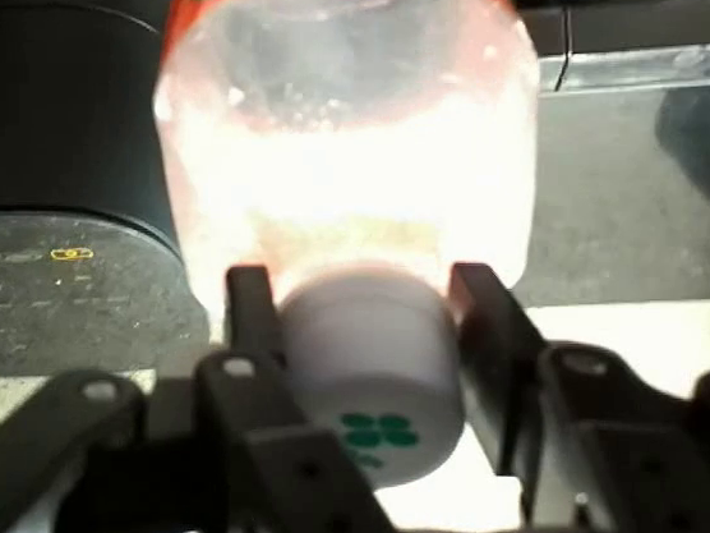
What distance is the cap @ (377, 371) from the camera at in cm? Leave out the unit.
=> 15.0
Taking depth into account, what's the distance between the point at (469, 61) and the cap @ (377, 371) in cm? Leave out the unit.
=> 5.9
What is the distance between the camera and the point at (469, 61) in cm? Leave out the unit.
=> 17.1
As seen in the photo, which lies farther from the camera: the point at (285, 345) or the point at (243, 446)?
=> point at (285, 345)
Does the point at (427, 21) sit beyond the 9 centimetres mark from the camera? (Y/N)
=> Y
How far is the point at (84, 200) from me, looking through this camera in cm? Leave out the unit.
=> 47.2
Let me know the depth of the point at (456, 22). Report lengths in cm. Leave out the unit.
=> 17.2
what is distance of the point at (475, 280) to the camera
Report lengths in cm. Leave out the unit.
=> 16.6
